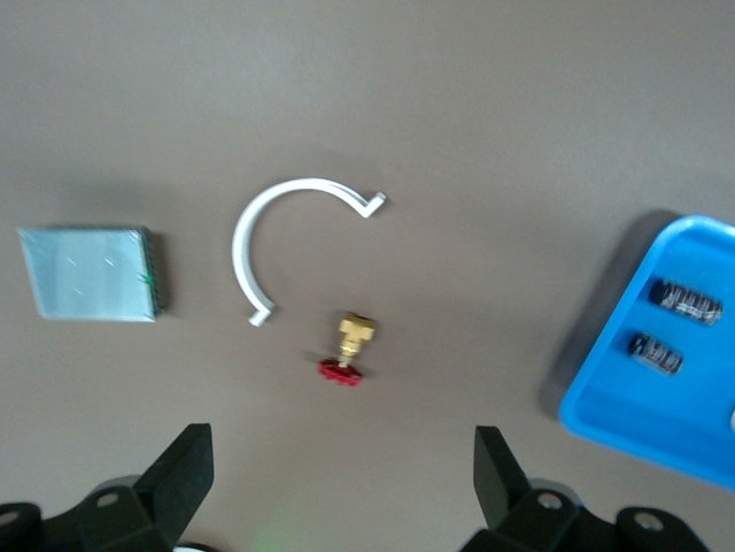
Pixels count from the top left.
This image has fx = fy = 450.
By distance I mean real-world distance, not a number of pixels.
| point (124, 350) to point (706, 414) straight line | 694 mm |
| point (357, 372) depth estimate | 507 mm |
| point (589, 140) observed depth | 435 mm |
